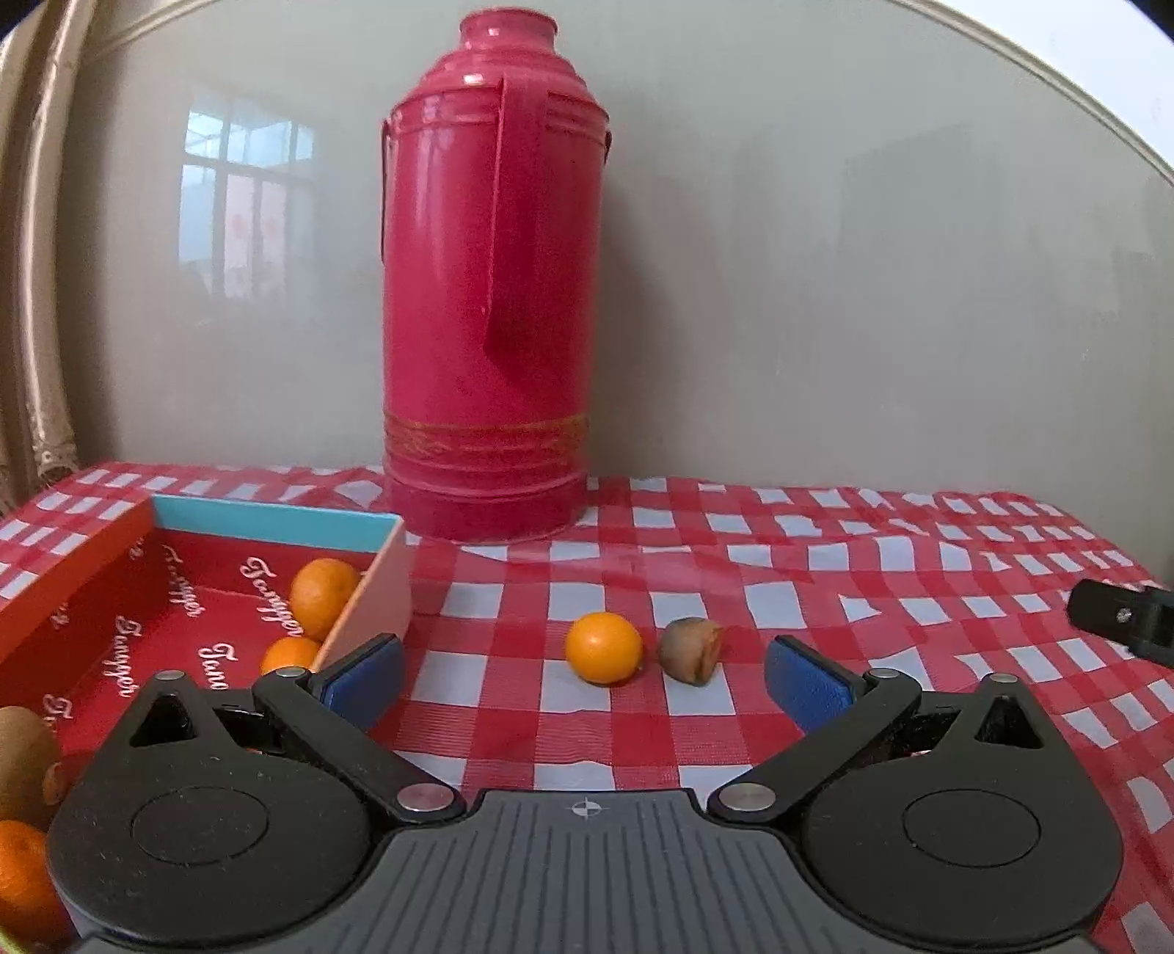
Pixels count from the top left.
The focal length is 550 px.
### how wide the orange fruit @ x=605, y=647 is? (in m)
0.034

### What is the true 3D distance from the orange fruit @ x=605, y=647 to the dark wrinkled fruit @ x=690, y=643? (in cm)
3.7

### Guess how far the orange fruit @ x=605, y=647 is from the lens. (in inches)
8.9

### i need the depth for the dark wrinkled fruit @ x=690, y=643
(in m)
0.231

